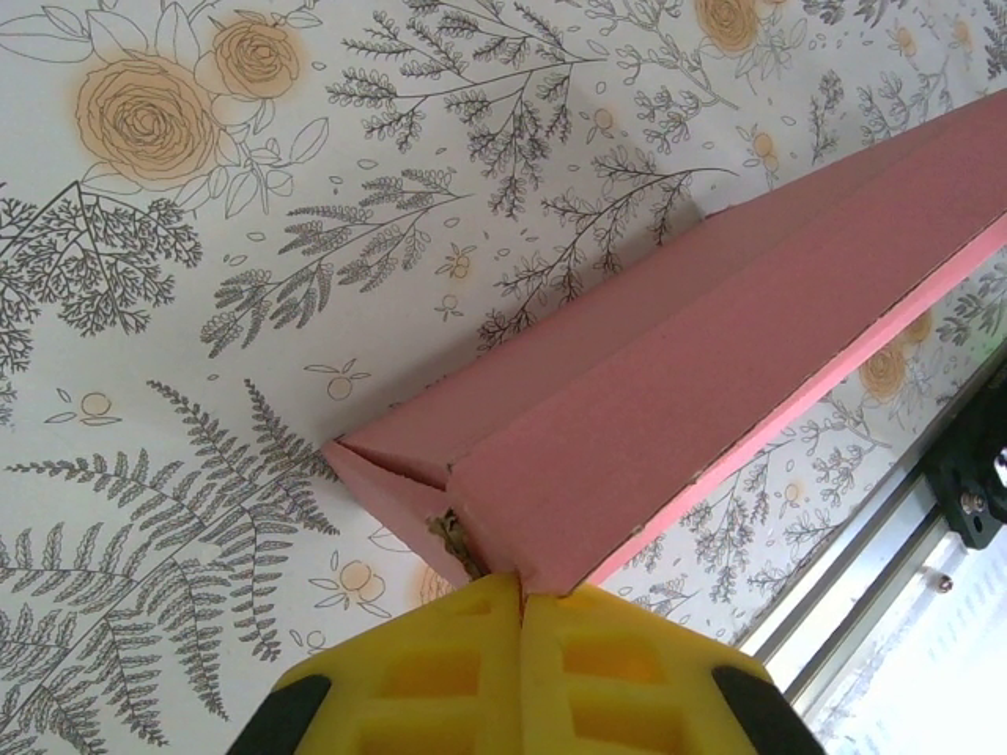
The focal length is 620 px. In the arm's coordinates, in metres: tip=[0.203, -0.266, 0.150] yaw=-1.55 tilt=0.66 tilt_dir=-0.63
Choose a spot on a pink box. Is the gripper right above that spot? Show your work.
Pink box: pixel (568, 447)
Going straight down, the gripper lands at: (362, 502)
Gap right in the picture ≈ 0.009 m
Gap up in the picture ≈ 0.024 m
Picture right, in the arm's axes = (cos(yaw), sin(yaw)) = (cos(-1.55), sin(-1.55)) = (0.021, -1.000)
Picture up, in the arm's axes = (-sin(yaw), cos(yaw)) = (1.000, 0.021)
Move = gap right * picture right + gap up * picture up = 0.009 * (0.021, -1.000) + 0.024 * (1.000, 0.021) = (0.024, -0.008) m
Target = tip + move = (0.203, -0.266) + (0.024, -0.008) = (0.227, -0.274) m
Distance to move = sqrt(0.024^2 + (-0.008)^2) = 0.025 m
Lined up (within 0.02 m)? 0.025 >= 0.02, so no
